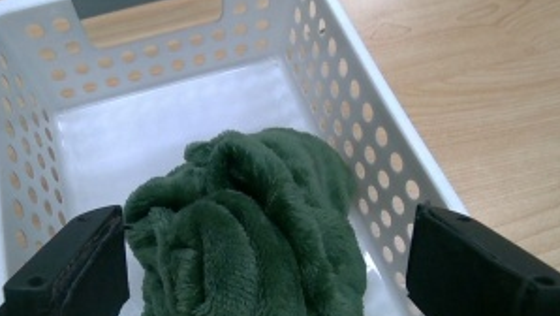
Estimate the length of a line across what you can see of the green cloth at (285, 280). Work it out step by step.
Real size ≈ 10.0 cm
Edge pixels: (143, 291), (365, 274)
Size in the image = √((365 - 143)² + (291 - 274)²) = 223 px
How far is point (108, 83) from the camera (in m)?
0.253
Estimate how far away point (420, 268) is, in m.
0.094
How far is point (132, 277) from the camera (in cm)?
21.8
